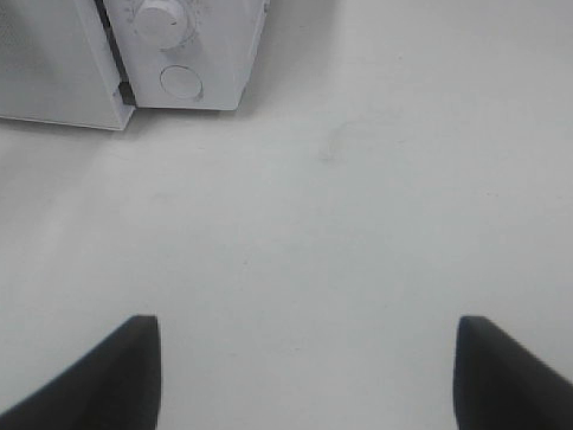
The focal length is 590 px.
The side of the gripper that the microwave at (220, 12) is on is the left.
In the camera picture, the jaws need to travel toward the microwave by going up.
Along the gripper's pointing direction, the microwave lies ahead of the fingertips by 37.8 centimeters.
